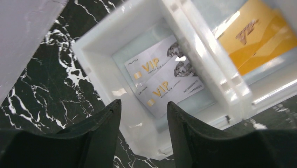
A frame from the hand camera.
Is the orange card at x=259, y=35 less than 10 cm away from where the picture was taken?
no
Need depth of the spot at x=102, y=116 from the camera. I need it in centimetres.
9.9 cm
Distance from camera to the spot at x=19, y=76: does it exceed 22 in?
no
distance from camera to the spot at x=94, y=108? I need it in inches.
10.2 in
